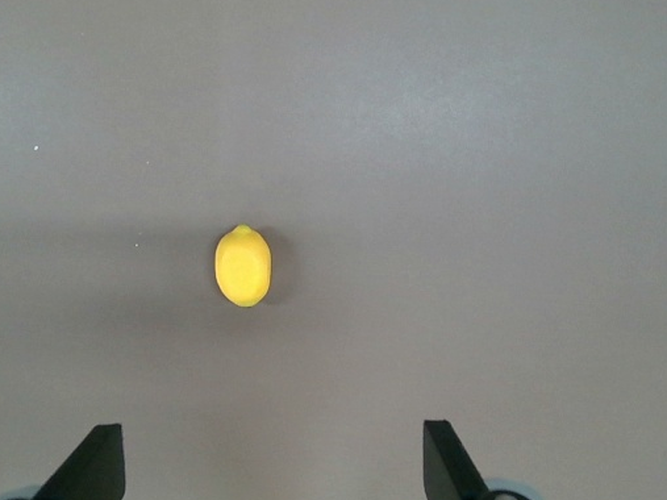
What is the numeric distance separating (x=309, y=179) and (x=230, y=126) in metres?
0.106

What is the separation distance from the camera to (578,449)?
63.9 centimetres

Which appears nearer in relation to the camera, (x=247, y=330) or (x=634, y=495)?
(x=247, y=330)

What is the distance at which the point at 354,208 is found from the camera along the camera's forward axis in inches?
22.94

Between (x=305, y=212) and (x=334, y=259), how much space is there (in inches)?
2.54

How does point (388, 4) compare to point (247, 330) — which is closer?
point (388, 4)

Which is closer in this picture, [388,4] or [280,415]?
[388,4]

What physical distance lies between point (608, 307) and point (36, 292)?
681 mm

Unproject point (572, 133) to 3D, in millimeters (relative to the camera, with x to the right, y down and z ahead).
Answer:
(262, -128, 569)

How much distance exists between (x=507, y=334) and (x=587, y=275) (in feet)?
0.371

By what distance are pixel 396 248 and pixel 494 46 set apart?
9.50 inches

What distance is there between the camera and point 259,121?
56.4 cm

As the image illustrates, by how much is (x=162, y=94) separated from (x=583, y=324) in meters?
0.552

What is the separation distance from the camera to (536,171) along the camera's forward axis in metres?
0.577

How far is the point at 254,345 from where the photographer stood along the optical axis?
61.2 centimetres

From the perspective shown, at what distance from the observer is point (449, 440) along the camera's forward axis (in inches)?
5.37

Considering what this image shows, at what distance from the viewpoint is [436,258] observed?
1.949 feet

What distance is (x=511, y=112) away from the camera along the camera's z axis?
564 mm

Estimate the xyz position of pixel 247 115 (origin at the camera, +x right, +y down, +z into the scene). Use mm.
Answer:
(-96, -150, 562)

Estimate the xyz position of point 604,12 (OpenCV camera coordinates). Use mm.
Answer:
(285, -251, 546)

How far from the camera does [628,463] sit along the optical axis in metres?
0.643
